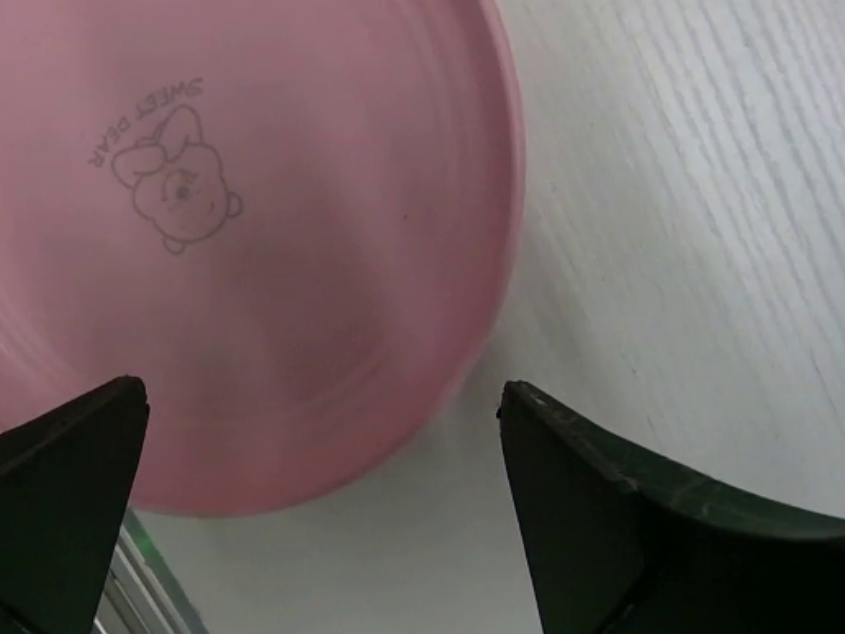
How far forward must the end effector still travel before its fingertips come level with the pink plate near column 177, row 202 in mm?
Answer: 70
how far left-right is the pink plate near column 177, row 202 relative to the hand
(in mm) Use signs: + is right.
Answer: -46
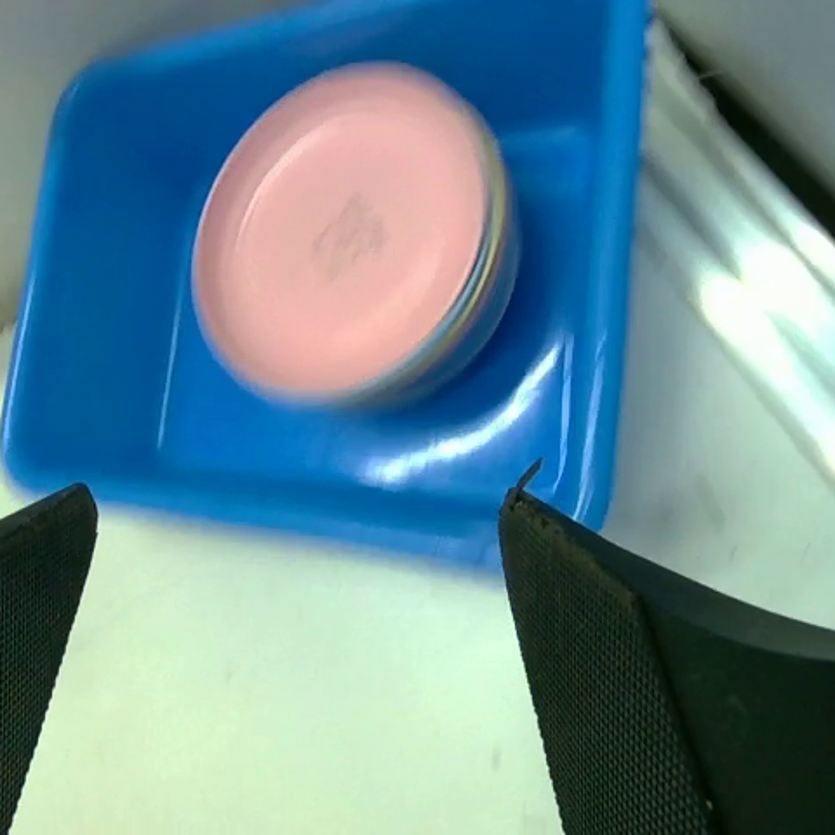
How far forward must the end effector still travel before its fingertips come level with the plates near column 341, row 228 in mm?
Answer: 282
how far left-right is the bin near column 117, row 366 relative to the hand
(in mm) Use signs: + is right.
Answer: -156
